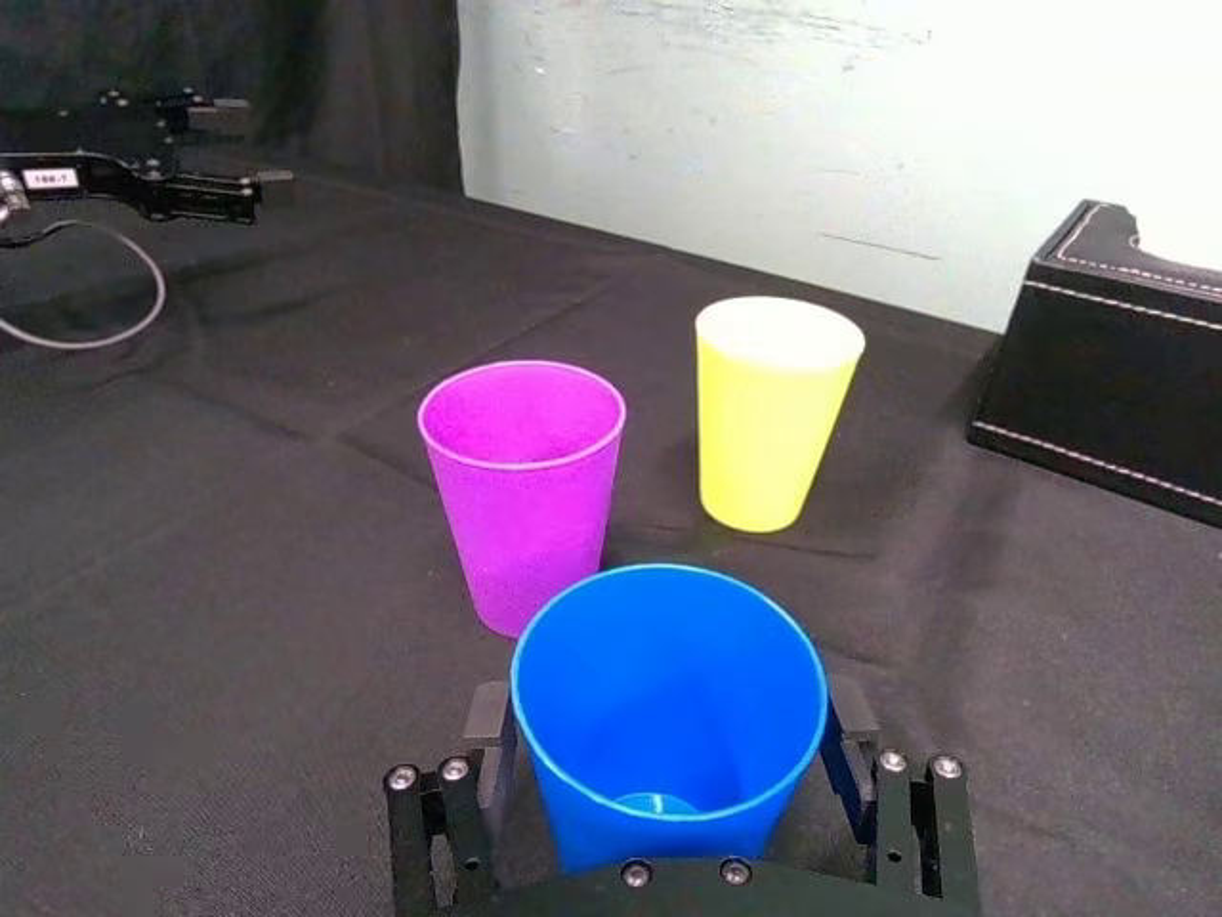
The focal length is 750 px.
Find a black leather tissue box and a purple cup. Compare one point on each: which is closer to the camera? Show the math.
Black leather tissue box: at (1104, 373), depth ≈ 32.5 cm
Purple cup: at (520, 434), depth ≈ 27.1 cm
Compare the depths: 27.1 < 32.5
Answer: purple cup
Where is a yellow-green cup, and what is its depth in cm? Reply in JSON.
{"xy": [791, 383], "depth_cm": 26.2}
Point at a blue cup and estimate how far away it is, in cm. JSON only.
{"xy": [673, 692], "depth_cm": 18.9}
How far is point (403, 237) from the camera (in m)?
0.60
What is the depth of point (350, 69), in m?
0.88
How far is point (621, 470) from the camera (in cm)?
34.9
